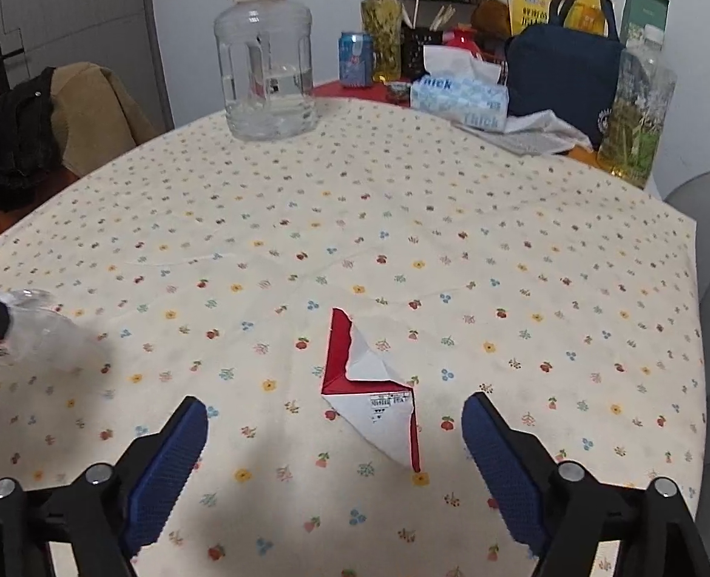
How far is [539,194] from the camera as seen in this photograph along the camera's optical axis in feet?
1.128

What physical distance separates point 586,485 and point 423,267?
0.199 m

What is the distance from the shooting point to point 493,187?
34.6 cm

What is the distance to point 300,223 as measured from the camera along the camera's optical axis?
11.52 inches

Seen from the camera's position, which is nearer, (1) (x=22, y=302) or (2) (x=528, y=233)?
(1) (x=22, y=302)

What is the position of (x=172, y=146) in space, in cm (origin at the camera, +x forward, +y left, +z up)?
(43.6, 24.5, 19.4)

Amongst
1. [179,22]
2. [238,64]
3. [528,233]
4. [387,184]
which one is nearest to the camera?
[528,233]

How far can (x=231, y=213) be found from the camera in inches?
12.01

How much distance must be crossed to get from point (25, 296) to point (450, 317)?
0.815ft

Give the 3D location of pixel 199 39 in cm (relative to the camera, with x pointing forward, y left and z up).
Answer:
(119.3, 62.3, 104.2)

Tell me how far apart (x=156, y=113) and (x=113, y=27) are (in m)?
0.530

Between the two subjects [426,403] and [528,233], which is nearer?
[426,403]

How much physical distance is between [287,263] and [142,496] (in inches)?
8.08

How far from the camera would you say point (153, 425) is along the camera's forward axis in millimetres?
163

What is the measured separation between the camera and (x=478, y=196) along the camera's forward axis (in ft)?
1.084

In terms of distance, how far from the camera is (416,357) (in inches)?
7.87

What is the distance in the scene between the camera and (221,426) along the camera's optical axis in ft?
0.546

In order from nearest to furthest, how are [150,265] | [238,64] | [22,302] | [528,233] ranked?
1. [22,302]
2. [150,265]
3. [528,233]
4. [238,64]

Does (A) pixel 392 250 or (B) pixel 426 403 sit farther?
(A) pixel 392 250

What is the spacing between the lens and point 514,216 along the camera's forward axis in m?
0.305

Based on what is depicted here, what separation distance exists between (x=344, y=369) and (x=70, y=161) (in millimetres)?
642

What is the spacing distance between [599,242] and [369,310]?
9.16 inches

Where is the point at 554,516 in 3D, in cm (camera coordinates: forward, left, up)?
(6.0, -4.3, -4.7)
